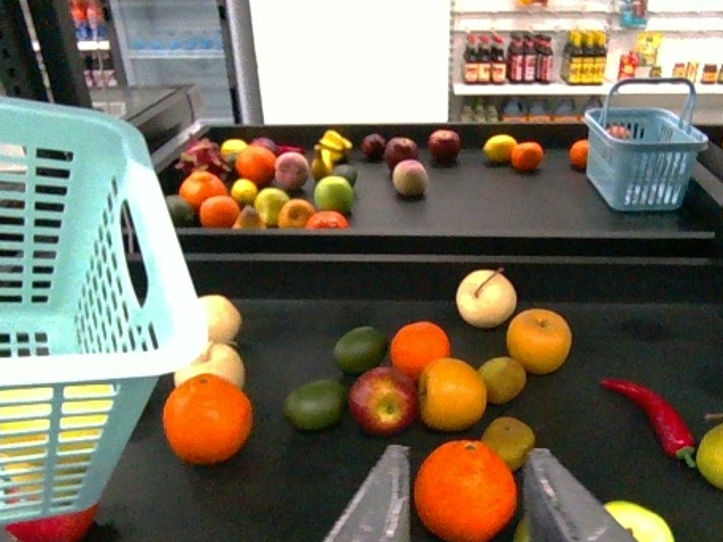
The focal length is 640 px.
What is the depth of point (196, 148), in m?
1.645
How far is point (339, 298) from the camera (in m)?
1.024
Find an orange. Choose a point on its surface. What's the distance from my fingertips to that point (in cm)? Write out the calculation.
Where the fingertips would meet: at (459, 471), depth ≈ 10.0 cm
Orange: at (466, 515), depth ≈ 57.3 cm
Forward = object depth − fingertip depth = 57.3 − 10.0 = 47.3 cm
Right of the fingertips ≈ 4.3 cm
Down from the fingertips ≈ 14.7 cm
Total distance = √(forward² + right² + down²) = √(47.3² + 4.3² + 14.7²) = 49.7 cm
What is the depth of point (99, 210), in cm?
52.1
